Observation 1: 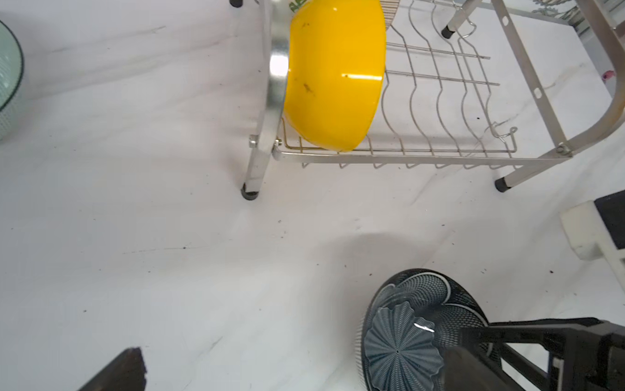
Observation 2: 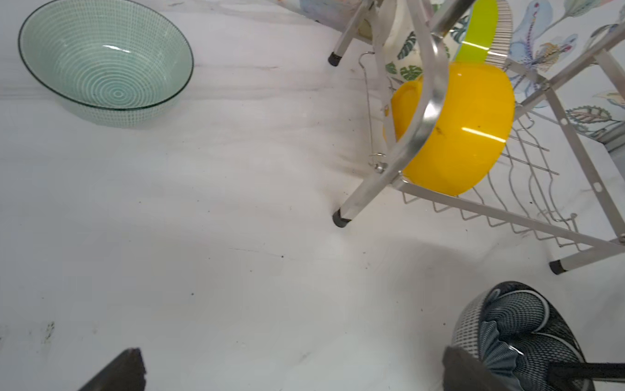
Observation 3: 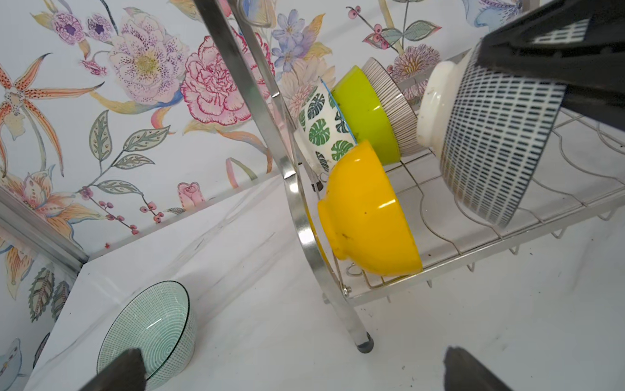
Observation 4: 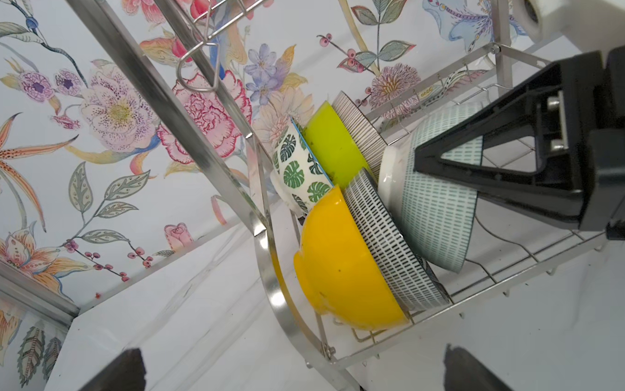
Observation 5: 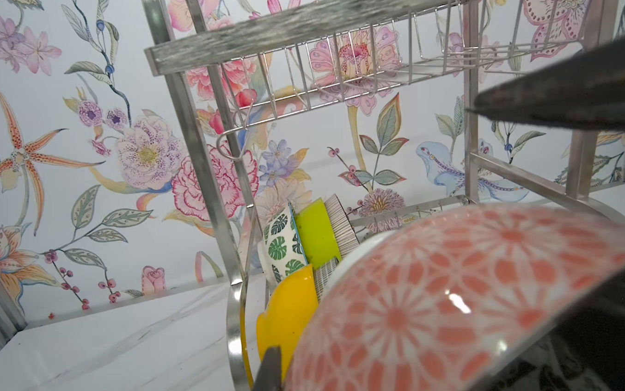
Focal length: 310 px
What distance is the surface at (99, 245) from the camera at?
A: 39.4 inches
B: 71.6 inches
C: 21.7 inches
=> C
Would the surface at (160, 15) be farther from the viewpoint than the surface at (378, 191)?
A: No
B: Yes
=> A
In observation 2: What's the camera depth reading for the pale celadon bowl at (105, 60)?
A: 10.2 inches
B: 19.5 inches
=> A
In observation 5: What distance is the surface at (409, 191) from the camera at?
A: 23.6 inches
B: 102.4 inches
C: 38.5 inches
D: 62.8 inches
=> A
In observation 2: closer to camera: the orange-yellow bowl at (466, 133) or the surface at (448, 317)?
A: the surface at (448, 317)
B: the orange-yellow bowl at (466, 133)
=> B
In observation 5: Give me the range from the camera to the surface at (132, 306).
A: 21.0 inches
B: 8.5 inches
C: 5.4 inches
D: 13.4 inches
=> A
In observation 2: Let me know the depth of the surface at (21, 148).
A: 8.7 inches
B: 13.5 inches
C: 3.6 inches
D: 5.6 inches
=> A
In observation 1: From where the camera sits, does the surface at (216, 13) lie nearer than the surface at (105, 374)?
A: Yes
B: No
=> B
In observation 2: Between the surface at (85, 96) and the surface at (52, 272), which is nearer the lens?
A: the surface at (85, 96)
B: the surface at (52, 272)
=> B
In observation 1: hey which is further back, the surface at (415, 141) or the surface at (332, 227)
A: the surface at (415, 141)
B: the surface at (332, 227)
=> A
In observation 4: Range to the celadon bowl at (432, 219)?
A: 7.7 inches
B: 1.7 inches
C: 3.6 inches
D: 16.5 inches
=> A
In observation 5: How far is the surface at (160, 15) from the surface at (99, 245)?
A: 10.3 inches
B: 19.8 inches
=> B
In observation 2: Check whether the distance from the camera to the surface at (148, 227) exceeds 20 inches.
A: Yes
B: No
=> B
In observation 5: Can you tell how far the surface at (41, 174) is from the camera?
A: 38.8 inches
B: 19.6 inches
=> B
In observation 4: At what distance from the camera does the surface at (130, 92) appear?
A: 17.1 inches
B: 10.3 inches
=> A
